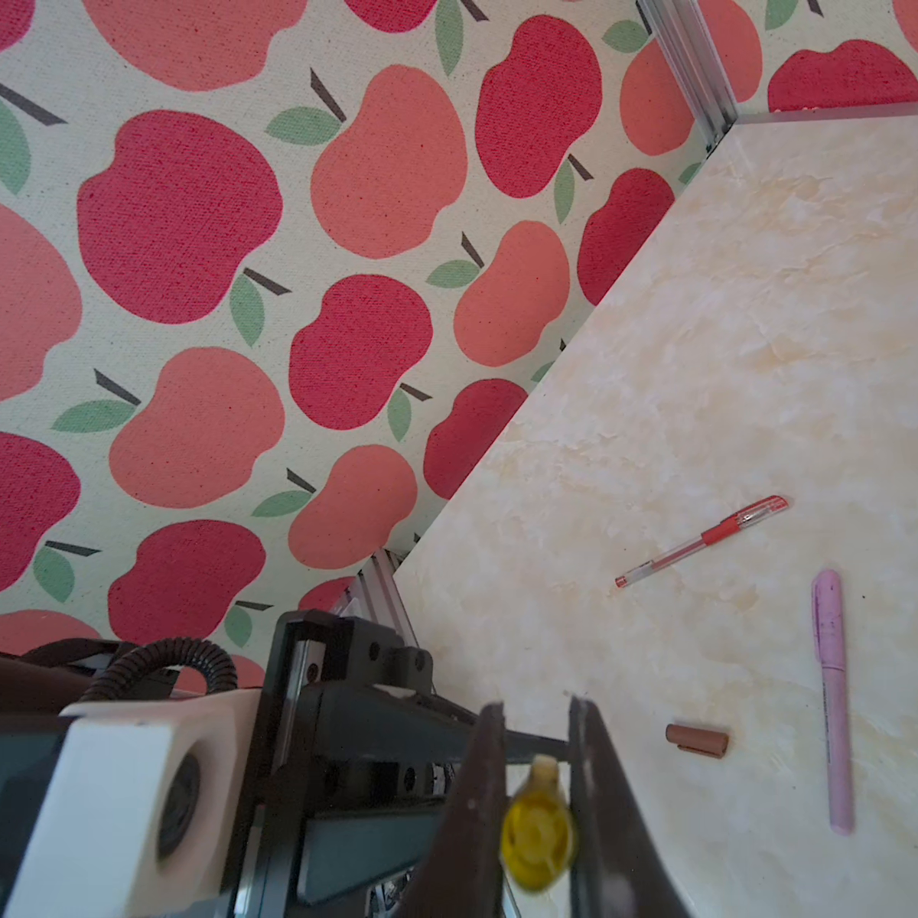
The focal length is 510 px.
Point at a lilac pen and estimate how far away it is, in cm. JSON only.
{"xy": [827, 584], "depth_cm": 33.8}
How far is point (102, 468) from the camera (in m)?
0.53
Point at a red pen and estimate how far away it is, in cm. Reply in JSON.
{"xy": [770, 505], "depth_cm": 39.2}
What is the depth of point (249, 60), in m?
0.46
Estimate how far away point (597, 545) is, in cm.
48.8
